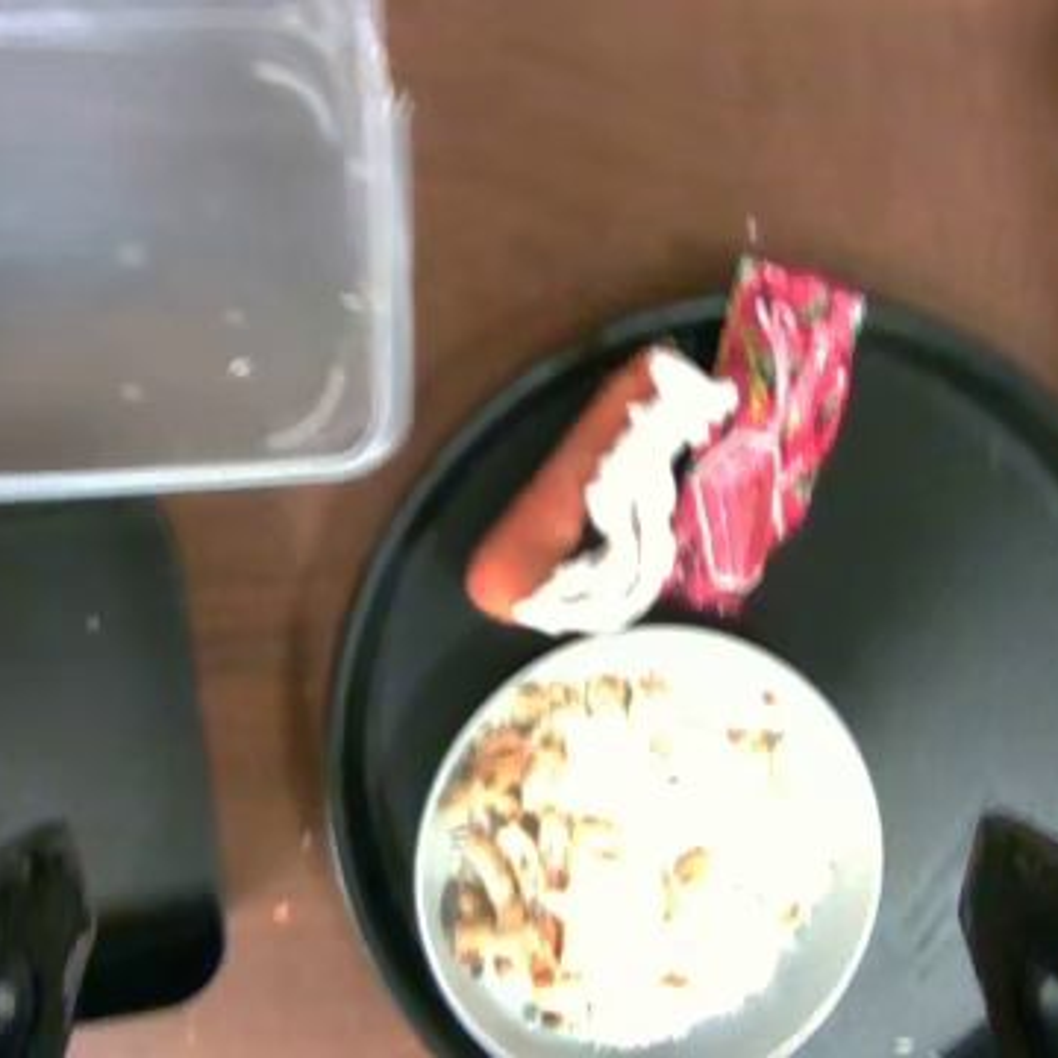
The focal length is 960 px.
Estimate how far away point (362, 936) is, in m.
0.356
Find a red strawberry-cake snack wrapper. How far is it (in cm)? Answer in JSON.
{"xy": [789, 336], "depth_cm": 37.5}
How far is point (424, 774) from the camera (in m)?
0.378
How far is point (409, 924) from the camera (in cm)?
37.0
